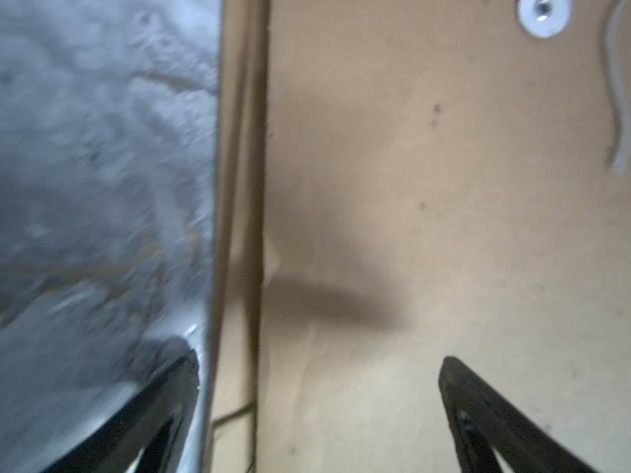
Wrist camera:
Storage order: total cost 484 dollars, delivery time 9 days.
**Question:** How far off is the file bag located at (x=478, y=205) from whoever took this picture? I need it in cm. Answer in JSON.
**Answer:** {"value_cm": 12.0}

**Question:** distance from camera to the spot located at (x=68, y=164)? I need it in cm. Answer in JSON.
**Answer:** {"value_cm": 7.0}

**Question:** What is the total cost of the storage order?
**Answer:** The total cost of the storage order is 484 dollars.

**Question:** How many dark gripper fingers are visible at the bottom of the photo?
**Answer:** Two

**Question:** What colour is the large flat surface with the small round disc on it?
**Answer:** The large flat surface is tan brown.

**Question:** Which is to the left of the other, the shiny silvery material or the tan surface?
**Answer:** The shiny silvery material

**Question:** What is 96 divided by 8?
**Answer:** 96 divided by 8 is 12.

